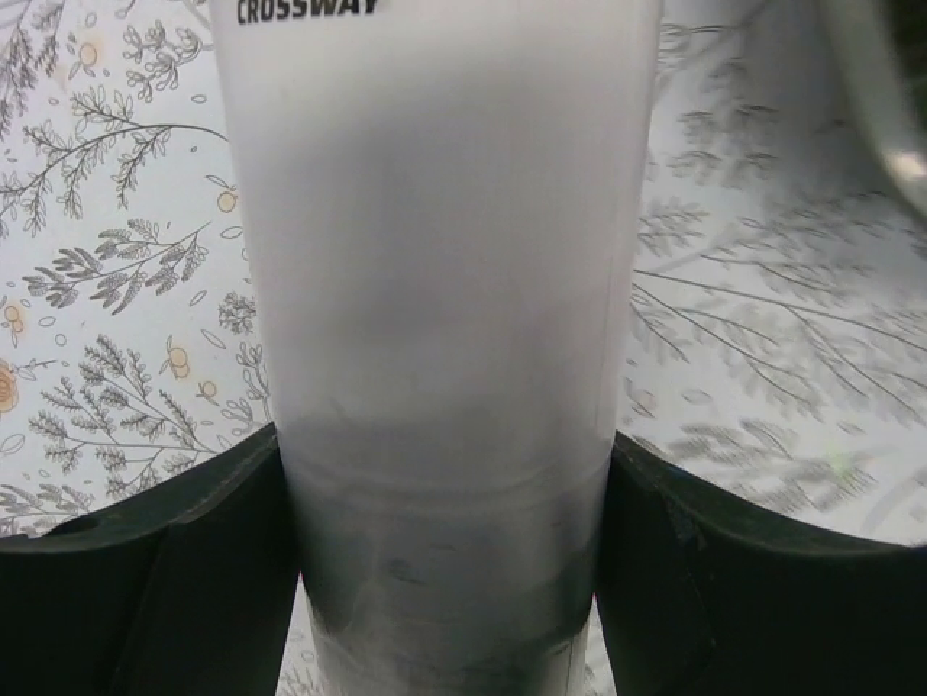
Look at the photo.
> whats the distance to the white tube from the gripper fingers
~0.094 m
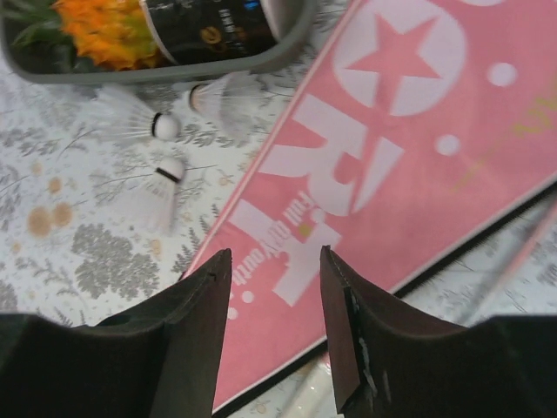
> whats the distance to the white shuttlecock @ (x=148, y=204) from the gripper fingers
~0.277 m
